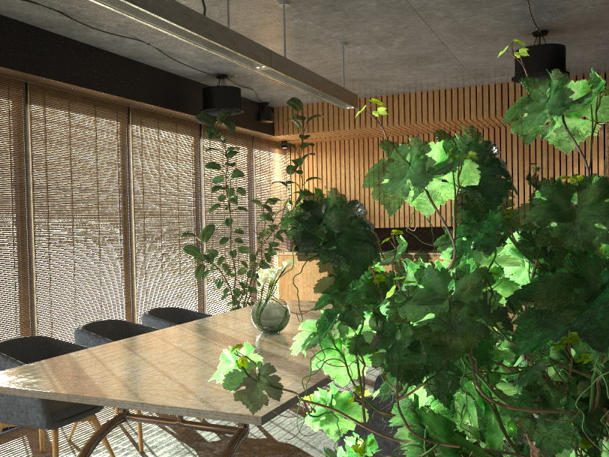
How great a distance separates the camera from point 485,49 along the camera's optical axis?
7.02 m

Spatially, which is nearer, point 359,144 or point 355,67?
point 355,67

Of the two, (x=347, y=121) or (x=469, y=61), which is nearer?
(x=469, y=61)

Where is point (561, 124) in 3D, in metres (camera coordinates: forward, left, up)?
(0.93, -0.35, 0.14)

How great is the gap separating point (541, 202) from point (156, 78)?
7.02m

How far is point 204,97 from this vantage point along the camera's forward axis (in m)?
7.69

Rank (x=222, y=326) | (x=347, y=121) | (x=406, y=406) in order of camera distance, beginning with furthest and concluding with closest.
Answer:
(x=347, y=121)
(x=222, y=326)
(x=406, y=406)

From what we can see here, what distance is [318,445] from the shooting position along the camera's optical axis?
17.0 feet

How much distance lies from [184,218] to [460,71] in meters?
3.76

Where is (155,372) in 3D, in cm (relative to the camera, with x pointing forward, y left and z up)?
(364, 83, -80)

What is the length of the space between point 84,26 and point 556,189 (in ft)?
18.8

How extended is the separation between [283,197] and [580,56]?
197 inches

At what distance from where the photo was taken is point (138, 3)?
3455 millimetres

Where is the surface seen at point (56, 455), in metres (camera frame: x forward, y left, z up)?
(4.31, 1.64, -1.50)

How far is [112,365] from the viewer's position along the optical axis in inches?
152

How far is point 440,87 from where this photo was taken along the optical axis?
352 inches

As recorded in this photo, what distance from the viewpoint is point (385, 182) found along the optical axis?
2.76 feet

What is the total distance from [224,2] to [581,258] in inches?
198

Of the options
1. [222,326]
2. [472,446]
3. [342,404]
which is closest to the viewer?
[472,446]

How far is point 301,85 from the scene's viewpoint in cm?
556

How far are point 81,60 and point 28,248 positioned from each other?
72.4 inches

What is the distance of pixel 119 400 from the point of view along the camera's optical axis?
3068 mm

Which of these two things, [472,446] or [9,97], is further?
[9,97]
